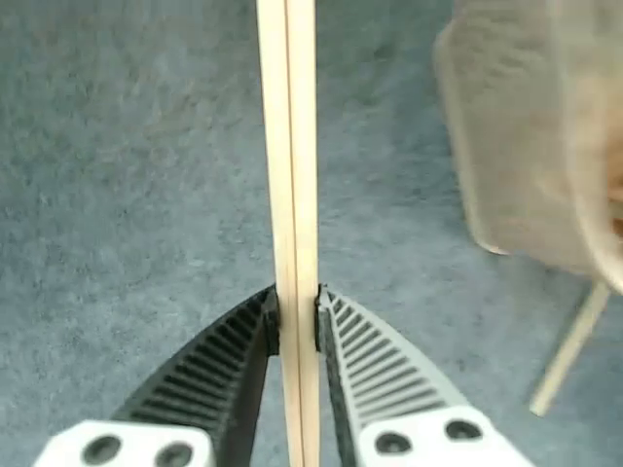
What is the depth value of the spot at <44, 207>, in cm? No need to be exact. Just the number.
31
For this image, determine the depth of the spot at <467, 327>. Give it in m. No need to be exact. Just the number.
0.27
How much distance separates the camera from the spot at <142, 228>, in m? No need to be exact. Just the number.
0.30
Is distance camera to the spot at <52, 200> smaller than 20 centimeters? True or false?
false
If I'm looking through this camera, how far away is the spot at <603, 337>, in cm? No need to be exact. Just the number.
26
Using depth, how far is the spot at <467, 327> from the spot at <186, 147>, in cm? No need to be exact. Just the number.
22
